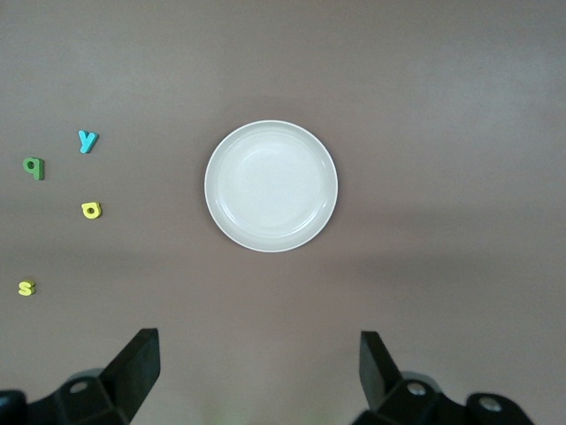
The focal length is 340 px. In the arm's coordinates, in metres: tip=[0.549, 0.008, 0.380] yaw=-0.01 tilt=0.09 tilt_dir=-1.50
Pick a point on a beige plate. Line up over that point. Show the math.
Beige plate: at (270, 186)
Going straight down, the gripper lands at: (273, 202)
Error right in the image ≈ -0.005 m
Error up in the image ≈ 0.026 m
Image right, in the arm's axes = (cos(yaw), sin(yaw)) = (cos(-0.01), sin(-0.01)) = (1.000, -0.010)
Image up, in the arm's axes = (-sin(yaw), cos(yaw)) = (0.010, 1.000)
Move = error right * image right + error up * image up = -0.005 * (1.000, -0.010) + 0.026 * (0.010, 1.000) = (-0.005, 0.026) m
Target = tip + move = (0.549, 0.008) + (-0.005, 0.026) = (0.544, 0.034) m
Distance to move = sqrt((-0.005)^2 + 0.026^2) = 0.026 m
Lined up already (within 0.02 m)? 0.026 >= 0.02, so no
